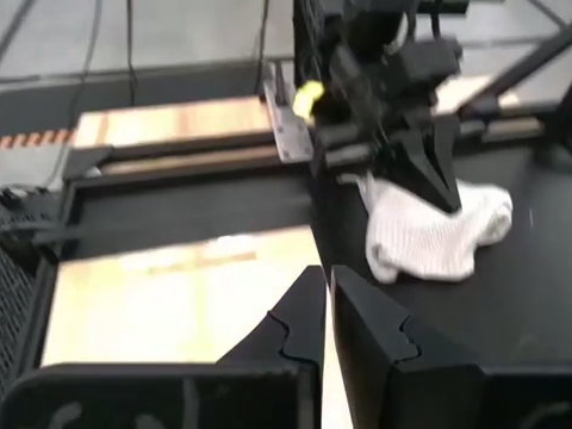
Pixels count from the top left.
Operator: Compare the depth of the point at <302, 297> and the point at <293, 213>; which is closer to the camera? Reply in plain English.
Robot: Depth-wise, of the point at <302, 297> and the point at <293, 213>, the nearer is the point at <302, 297>.
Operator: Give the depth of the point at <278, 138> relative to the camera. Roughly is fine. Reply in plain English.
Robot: The estimated depth of the point at <278, 138> from the camera is 23 inches.
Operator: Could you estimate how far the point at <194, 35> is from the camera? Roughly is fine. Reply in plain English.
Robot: The point at <194, 35> has a depth from the camera of 96 inches.
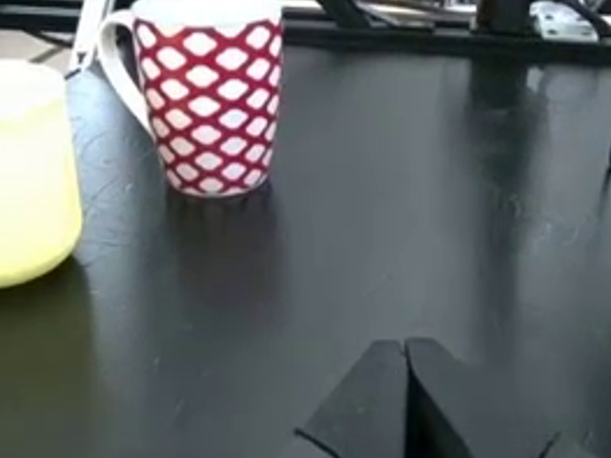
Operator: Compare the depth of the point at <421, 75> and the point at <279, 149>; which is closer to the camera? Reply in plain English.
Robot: Depth-wise, of the point at <421, 75> and the point at <279, 149>, the nearer is the point at <279, 149>.
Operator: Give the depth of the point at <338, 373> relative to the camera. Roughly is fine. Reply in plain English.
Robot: The estimated depth of the point at <338, 373> from the camera is 13 inches.
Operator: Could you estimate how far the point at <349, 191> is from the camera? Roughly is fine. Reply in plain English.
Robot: The point at <349, 191> has a depth from the camera of 18 inches.
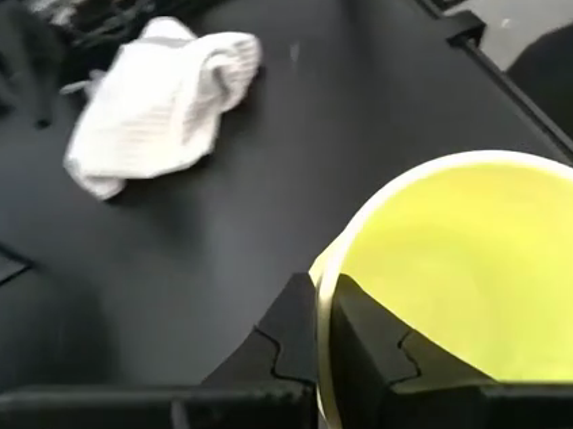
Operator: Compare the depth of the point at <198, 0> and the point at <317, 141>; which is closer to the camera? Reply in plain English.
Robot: Depth-wise, of the point at <198, 0> and the point at <317, 141>, the nearer is the point at <317, 141>.
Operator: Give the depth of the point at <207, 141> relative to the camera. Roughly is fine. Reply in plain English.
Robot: The estimated depth of the point at <207, 141> from the camera is 16 inches.
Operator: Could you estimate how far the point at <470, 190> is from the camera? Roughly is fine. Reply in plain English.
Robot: The point at <470, 190> has a depth from the camera of 5 inches.
